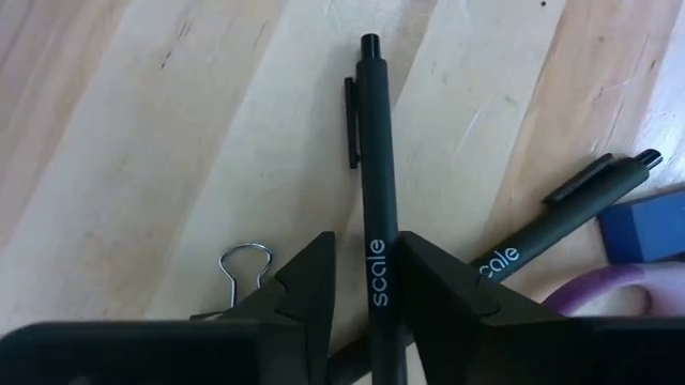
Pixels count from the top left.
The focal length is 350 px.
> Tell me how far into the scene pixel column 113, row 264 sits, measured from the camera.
It's 0.101 m away.
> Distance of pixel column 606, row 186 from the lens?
Somewhere near 0.115 m.
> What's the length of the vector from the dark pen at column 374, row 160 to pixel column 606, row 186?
Estimated: 0.081 m.
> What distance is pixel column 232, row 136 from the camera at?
Pixel column 232, row 136 sits about 0.107 m away.
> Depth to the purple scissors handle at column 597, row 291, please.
0.113 m from the camera.
